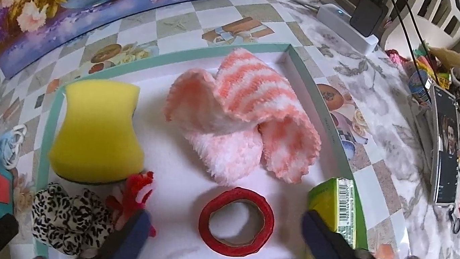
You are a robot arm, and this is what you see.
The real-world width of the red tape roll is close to 5.5 cm.
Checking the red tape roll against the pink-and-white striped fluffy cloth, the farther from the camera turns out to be the red tape roll.
